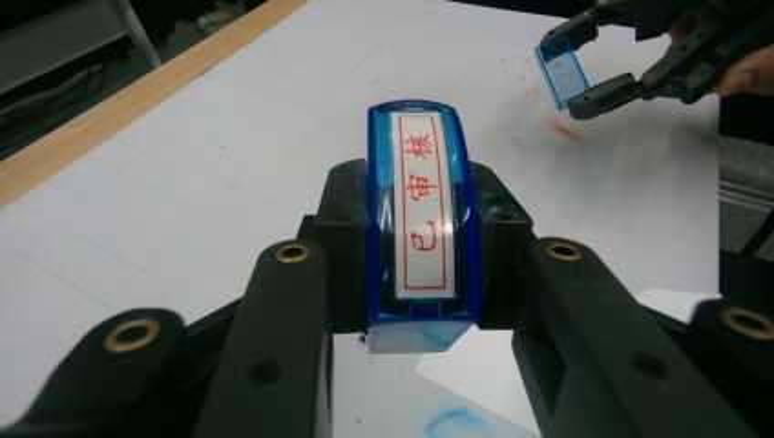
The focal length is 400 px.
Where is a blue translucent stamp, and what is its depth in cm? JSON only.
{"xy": [422, 229], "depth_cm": 8.8}
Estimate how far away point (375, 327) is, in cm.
8.8
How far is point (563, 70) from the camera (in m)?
0.268
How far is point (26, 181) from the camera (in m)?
0.355
